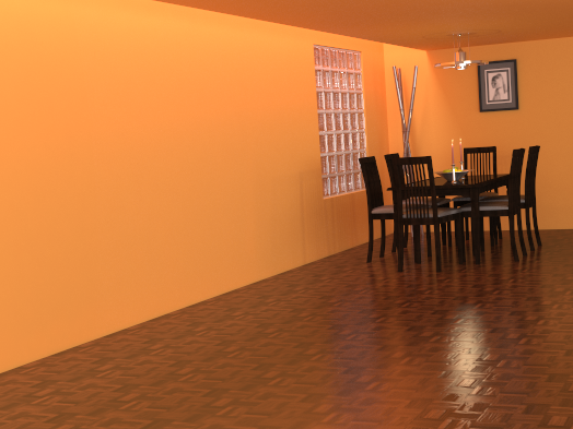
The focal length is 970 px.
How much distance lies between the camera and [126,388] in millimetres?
4021

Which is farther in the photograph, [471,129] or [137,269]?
[471,129]

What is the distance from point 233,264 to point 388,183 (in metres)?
3.18

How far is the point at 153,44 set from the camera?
5688mm

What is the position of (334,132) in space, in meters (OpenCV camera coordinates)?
(0.40, -0.69, 8.16)

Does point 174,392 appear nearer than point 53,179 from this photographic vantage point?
Yes

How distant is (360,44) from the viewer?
8.70 m

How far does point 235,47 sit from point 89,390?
3192mm

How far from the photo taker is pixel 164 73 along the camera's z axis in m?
5.78

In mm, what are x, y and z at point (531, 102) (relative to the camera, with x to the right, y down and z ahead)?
(2224, -1020, 8702)

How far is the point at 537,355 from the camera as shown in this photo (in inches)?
159

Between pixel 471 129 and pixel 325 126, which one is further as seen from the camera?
pixel 471 129

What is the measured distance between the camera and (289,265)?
7.24 meters

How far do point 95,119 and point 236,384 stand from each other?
1894 mm

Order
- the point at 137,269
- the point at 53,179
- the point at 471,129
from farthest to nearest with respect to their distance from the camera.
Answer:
the point at 471,129 → the point at 137,269 → the point at 53,179

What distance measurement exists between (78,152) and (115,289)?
782 mm

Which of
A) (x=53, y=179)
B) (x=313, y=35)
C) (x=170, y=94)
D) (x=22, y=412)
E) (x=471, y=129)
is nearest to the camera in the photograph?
(x=22, y=412)

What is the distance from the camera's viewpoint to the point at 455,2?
18.7 ft

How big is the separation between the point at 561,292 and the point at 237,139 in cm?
239

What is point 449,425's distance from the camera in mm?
3186

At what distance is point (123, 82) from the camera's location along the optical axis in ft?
17.7

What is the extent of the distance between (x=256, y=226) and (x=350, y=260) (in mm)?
1086

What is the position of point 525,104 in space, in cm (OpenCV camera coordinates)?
(217, -100, 873)
